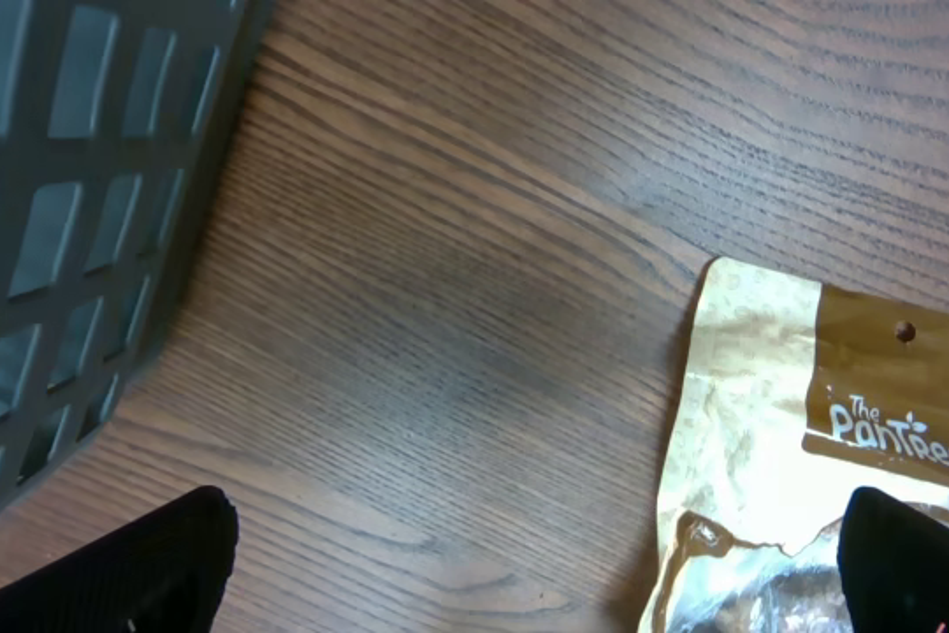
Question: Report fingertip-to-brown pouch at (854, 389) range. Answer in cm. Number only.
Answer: 16.3

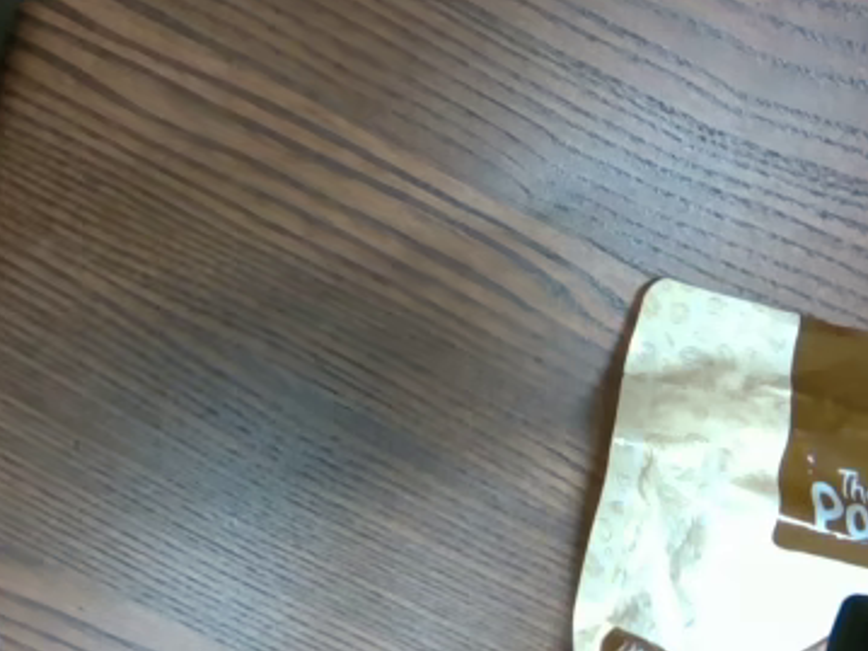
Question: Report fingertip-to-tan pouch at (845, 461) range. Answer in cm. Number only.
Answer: 16.3

